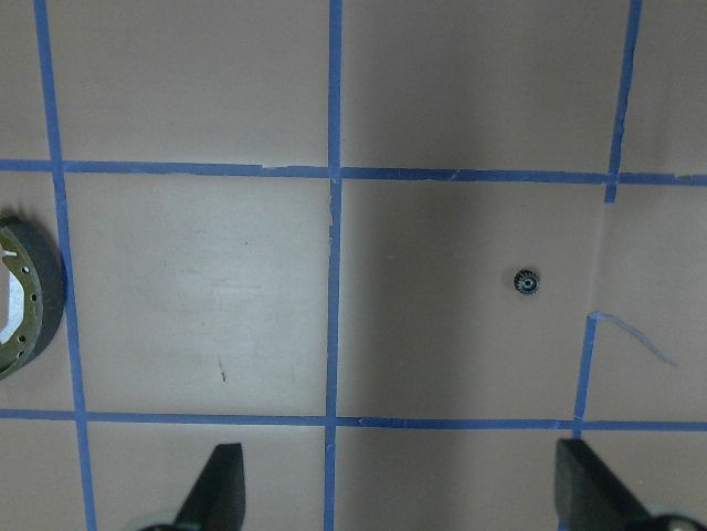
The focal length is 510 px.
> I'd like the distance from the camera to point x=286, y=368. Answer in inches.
approx. 18.9 in
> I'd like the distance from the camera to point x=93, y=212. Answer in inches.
approx. 17.5 in
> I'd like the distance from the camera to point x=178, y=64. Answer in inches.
approx. 16.5 in
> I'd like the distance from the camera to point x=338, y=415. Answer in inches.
approx. 19.3 in
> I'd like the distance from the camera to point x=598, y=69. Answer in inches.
approx. 16.7 in
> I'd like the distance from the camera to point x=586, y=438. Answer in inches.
approx. 19.7 in
